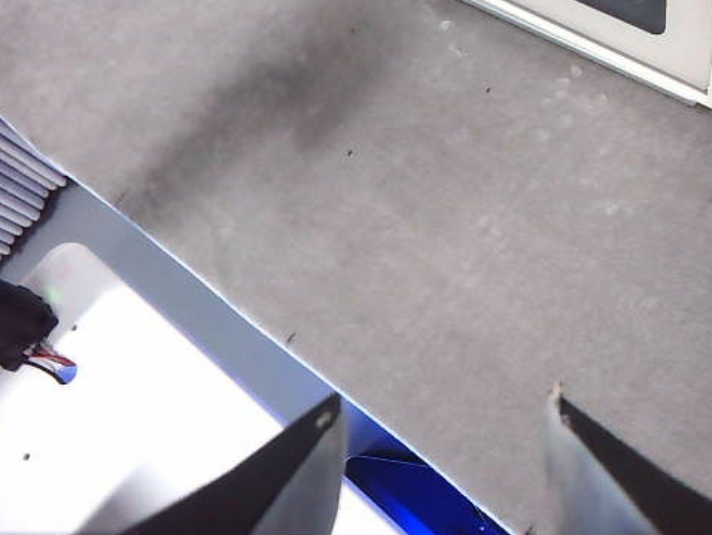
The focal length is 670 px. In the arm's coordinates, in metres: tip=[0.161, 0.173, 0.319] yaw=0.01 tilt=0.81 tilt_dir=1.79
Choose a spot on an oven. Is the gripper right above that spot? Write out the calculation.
Oven: pixel (700, 15)
Going straight down, the gripper lands at: (549, 527)
Offset right in the picture: about 0.108 m
Offset up in the picture: about 0.265 m
Picture right, in the arm's axes = (cos(yaw), sin(yaw)) = (cos(0.01), sin(0.01)) = (1.000, 0.010)
Picture up, in the arm's axes = (-sin(yaw), cos(yaw)) = (-0.010, 1.000)
Move = offset right * picture right + offset up * picture up = 0.108 * (1.000, 0.010) + 0.265 * (-0.010, 1.000) = (0.105, 0.266) m
Goal = tip + move = (0.161, 0.173) + (0.105, 0.266) = (0.266, 0.439) m
Length of the move = sqrt(0.105^2 + 0.266^2) = 0.286 m
Lined up (within 0.02 m)? 0.286 >= 0.02, so no
